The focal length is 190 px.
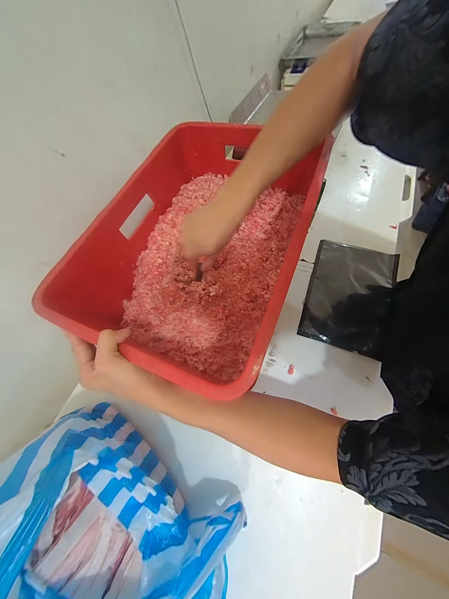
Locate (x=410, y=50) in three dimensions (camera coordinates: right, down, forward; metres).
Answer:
(0.178, -0.239, 0.185)

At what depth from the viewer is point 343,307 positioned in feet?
1.572

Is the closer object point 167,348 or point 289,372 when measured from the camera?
point 167,348

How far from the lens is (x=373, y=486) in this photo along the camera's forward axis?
0.215 meters

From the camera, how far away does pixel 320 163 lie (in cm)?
32.3

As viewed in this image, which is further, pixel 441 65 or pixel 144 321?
pixel 144 321

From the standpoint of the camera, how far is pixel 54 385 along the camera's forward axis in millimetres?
524

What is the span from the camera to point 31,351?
18.79 inches

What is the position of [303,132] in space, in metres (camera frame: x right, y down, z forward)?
(0.110, -0.232, 0.269)

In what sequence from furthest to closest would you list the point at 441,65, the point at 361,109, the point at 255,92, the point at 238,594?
the point at 255,92 → the point at 238,594 → the point at 361,109 → the point at 441,65

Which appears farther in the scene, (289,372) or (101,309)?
(289,372)

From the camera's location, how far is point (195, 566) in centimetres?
25.5

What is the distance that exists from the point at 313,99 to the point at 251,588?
29.29 inches

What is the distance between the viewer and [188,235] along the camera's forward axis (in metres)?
0.319

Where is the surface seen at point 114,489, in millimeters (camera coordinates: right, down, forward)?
(-181, 313, 318)

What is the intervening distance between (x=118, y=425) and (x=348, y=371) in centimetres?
49.3

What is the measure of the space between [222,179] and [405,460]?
0.619 metres

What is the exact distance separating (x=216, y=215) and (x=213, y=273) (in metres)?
0.179

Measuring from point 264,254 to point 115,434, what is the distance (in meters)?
0.466

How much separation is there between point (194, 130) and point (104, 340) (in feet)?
1.604

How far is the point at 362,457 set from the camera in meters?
0.227

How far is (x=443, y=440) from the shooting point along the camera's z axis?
0.199 m

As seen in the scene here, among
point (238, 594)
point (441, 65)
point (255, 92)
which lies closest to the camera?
point (441, 65)
